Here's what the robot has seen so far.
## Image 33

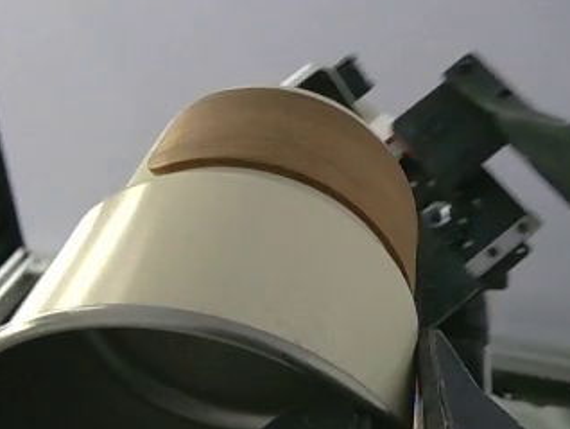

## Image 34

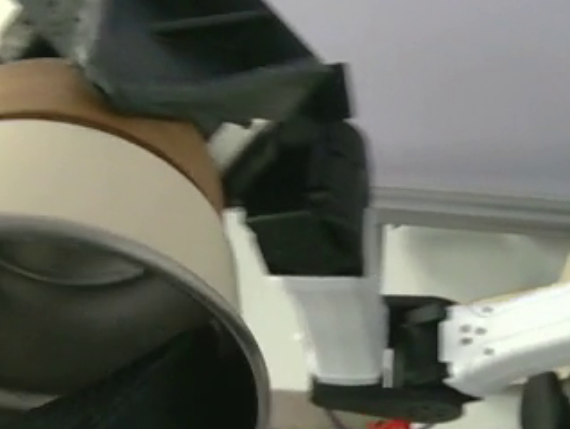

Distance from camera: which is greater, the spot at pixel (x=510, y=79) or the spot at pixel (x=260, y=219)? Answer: The spot at pixel (x=510, y=79)
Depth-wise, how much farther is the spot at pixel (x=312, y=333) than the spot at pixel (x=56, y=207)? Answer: About 14.4 in
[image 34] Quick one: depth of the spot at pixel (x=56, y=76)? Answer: About 5.9 in
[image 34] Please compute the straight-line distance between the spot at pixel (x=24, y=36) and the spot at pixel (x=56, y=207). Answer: About 6.4 in
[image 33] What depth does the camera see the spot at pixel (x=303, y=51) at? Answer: About 28.6 in
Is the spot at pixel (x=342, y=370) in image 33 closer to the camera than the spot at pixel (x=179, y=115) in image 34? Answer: Yes
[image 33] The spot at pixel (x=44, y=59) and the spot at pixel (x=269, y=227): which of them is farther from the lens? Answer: The spot at pixel (x=44, y=59)
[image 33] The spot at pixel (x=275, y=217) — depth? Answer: About 4.6 in
